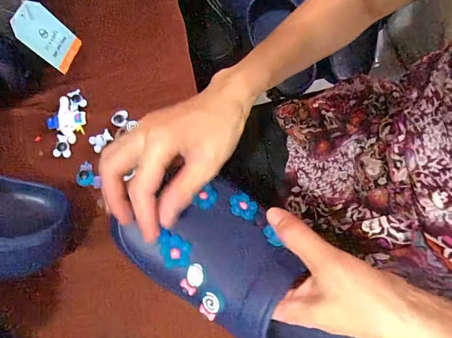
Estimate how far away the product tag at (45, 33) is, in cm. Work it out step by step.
Edges: (16, 11), (75, 58)
Physical size: about 8.5 cm
Size in pixels = sqrt((75 - 16)^2 + (58 - 11)^2) = 75 px
Focal length: about 350 px
Distance from the camera = focal length * physical size / size in pixels = 350 * 8.5 / 75 = 39.7 cm
